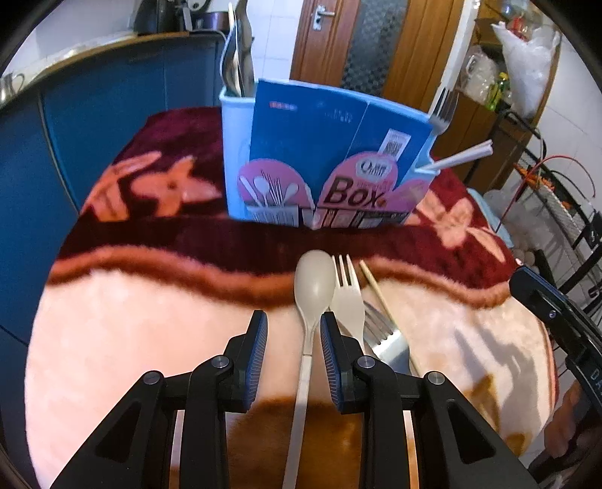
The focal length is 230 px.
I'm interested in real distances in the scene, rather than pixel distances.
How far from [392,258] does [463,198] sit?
0.24m

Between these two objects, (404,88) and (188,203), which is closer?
(188,203)

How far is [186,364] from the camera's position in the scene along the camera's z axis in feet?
0.38

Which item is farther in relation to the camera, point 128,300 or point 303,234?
point 303,234

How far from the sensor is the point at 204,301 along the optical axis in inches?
5.61

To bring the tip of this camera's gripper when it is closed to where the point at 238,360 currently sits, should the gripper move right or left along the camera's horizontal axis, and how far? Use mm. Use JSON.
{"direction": "left", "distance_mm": 22}

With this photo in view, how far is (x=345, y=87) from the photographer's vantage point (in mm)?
1077

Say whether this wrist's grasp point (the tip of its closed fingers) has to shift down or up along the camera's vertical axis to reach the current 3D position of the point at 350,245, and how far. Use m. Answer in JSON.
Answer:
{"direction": "up", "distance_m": 0.045}

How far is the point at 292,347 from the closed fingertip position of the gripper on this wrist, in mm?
21

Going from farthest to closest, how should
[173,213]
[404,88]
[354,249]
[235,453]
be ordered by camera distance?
[404,88] → [173,213] → [354,249] → [235,453]

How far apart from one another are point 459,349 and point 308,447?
0.14 metres

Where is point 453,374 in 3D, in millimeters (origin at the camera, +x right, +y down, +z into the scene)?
(120, 89, 130)

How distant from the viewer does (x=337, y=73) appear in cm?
101.3

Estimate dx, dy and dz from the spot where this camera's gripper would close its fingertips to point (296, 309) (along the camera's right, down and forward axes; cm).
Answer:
(0.0, -0.1, 1.9)

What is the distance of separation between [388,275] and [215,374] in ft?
0.49

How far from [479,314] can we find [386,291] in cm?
11.0

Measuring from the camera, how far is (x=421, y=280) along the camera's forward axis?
7.07 inches

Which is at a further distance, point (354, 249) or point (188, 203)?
point (188, 203)

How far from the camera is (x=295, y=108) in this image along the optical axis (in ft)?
0.38

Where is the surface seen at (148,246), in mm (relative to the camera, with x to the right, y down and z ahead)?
(-117, -9, 159)

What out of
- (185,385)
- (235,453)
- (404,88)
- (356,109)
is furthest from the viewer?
(404,88)

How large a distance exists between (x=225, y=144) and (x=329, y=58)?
1338 millimetres

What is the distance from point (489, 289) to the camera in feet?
0.62

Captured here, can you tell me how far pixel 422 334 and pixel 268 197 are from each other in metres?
0.16

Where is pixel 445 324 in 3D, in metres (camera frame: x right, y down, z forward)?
(0.122, 0.055, 0.157)

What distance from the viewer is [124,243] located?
157 mm

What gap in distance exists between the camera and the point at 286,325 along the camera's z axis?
0.14 m
